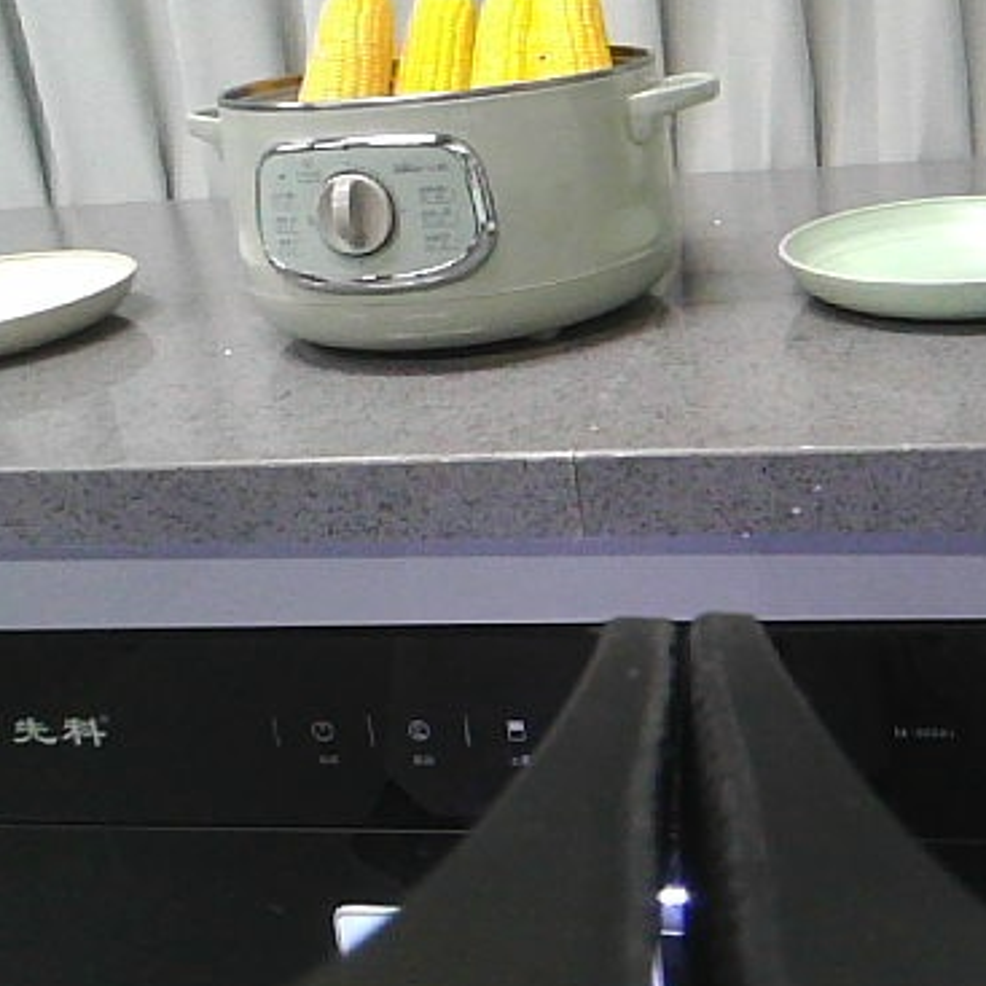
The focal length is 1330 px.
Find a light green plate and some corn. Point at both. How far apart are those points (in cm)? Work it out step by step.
Light green plate: at (949, 256), depth ≈ 77.2 cm
Corn: at (353, 33), depth ≈ 76.9 cm
Difference across the image ≈ 36.6 cm
Depth difference = 77.2 − 76.9 = 0.3 cm
Straight-line distance = √(difference across the image² + depth difference²) = √(36.6² + 0.3²) = 36.6 cm
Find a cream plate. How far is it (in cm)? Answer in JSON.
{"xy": [49, 310], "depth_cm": 75.3}
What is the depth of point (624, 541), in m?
0.57
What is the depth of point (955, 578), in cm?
56.1
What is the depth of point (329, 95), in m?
0.76
